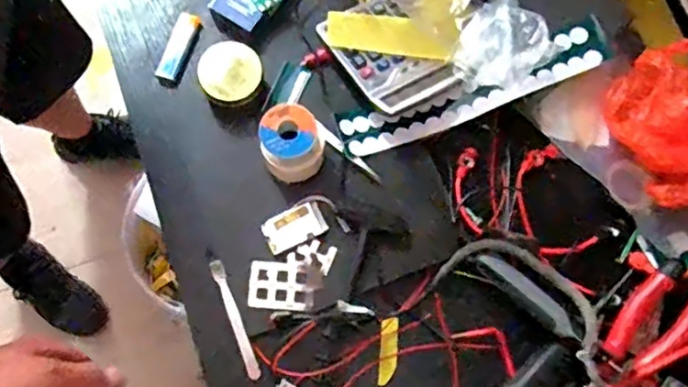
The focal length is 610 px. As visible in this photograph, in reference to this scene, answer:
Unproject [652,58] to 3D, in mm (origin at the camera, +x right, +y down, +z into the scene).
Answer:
(298, -131, 603)

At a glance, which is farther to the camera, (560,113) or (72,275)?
(72,275)

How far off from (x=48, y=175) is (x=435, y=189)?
99.5 centimetres

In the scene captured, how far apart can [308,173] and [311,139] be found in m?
0.046

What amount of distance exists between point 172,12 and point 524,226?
456 mm

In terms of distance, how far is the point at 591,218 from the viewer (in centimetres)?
64.4

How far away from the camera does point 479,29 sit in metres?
0.619

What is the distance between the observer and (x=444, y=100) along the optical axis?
0.653 meters

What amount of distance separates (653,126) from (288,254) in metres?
0.369

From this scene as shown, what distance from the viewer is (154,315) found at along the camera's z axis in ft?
4.309

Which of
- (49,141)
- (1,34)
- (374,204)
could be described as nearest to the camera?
(374,204)

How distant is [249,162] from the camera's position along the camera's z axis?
28.52 inches

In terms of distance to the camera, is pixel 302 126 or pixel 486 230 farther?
pixel 486 230

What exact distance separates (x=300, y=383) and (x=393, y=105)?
28.5cm

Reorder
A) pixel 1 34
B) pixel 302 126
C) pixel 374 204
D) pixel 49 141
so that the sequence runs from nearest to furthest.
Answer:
pixel 302 126
pixel 374 204
pixel 1 34
pixel 49 141

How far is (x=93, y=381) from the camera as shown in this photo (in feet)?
1.542

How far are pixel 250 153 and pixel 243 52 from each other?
0.423ft

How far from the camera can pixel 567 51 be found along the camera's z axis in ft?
2.090

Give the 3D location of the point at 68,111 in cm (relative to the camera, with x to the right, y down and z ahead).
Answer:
(-58.5, -17.4, 127.9)

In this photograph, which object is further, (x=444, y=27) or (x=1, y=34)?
(x=1, y=34)

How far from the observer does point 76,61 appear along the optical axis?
968mm

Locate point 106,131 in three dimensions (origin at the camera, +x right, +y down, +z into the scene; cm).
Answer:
(-53.0, -13.8, 135.2)

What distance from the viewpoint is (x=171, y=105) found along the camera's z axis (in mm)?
706
